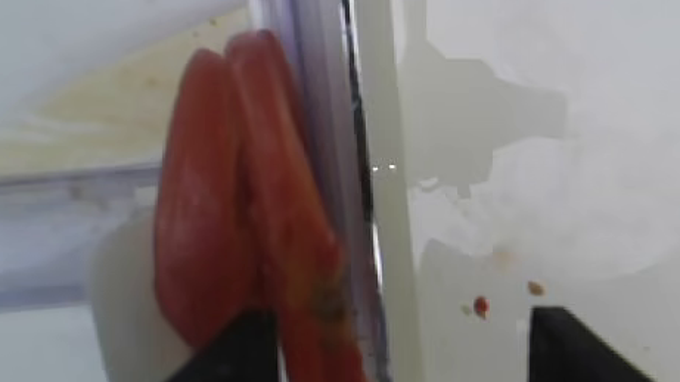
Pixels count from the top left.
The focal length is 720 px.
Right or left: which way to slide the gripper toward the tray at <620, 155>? Right.
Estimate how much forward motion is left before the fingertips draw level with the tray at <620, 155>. Approximately 2.7 inches.
